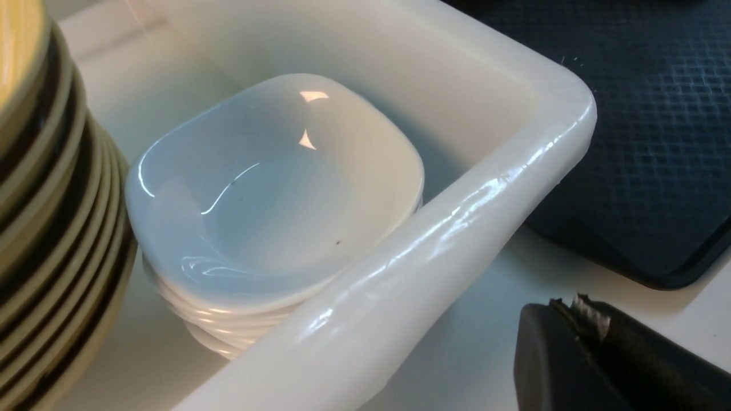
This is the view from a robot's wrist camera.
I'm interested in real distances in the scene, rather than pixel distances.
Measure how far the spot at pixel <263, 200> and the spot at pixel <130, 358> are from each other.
13 centimetres.
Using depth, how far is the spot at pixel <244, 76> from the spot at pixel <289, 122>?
17 centimetres.
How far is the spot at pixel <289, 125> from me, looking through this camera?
28 centimetres.
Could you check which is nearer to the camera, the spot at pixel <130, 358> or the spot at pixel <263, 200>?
The spot at pixel <263, 200>.
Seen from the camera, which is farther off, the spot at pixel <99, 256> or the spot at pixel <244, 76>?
The spot at pixel <244, 76>.
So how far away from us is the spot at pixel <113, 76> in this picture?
46 centimetres.
